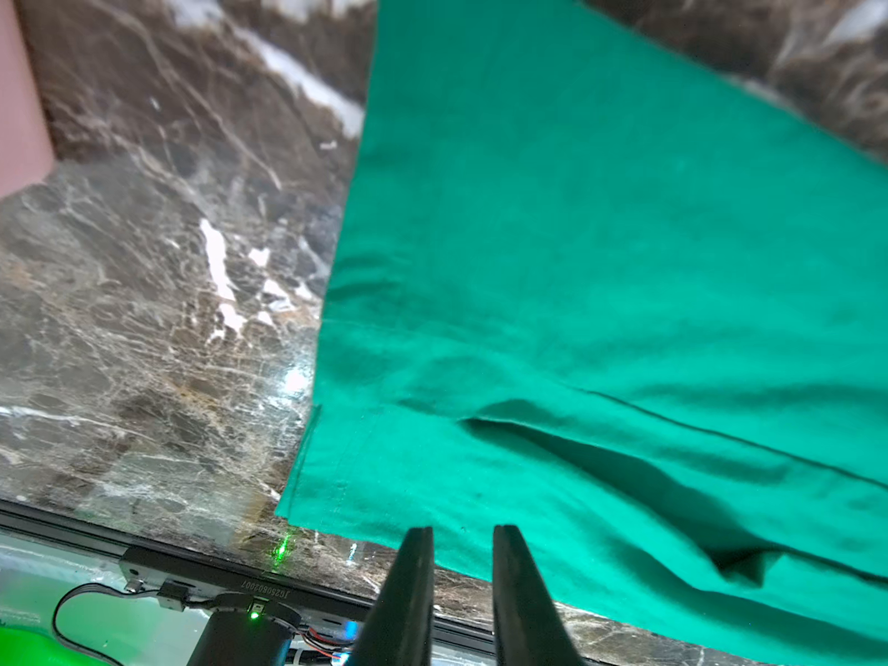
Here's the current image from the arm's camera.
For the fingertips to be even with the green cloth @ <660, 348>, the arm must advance 0.035 m.
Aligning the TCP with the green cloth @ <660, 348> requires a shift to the right.
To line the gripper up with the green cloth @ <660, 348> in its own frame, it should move 0.059 m to the right and 0.034 m up.
